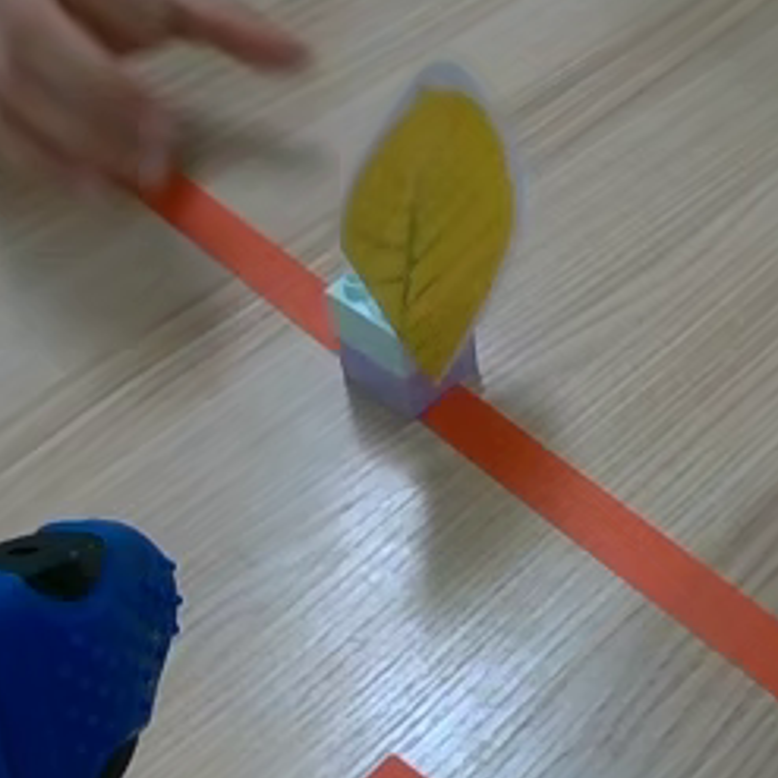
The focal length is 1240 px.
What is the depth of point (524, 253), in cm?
44.5
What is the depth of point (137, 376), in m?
0.415
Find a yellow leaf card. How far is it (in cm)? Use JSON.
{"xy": [433, 203], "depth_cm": 34.2}
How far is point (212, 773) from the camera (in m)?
0.329
